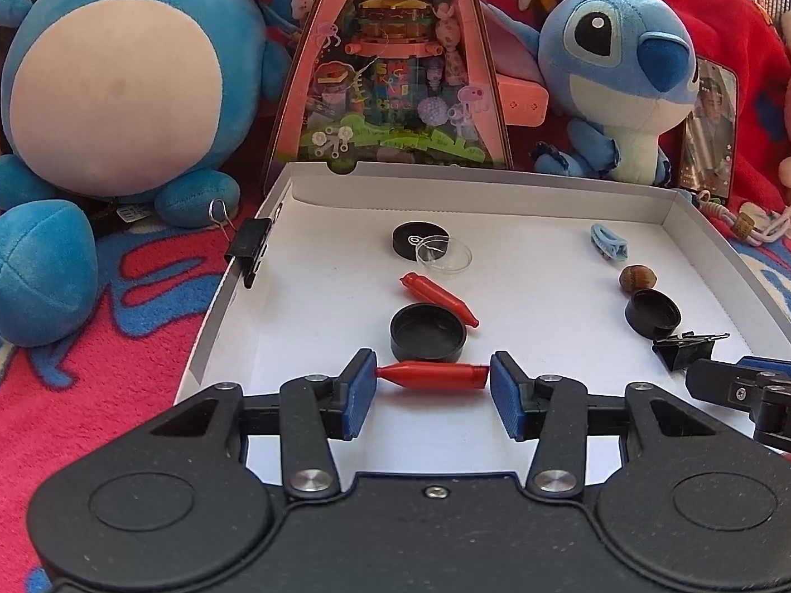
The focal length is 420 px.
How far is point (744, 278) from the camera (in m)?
0.218
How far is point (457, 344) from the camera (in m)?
0.181
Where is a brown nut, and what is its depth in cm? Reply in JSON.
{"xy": [635, 276], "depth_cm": 23.0}
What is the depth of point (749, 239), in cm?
30.6
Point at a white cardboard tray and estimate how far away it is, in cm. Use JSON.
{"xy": [545, 296], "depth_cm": 22.6}
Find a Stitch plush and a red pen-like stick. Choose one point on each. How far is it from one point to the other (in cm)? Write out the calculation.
Stitch plush: pixel (616, 65), depth: about 24.4 cm
Red pen-like stick: pixel (421, 286), depth: about 20.5 cm
Gap in the image plane: about 19.6 cm
Depth gap = 24.4 - 20.5 = 3.9 cm
Total distance = sqrt(gap in the image plane^2 + depth gap^2) = sqrt(19.6^2 + 3.9^2) = 20.0 cm
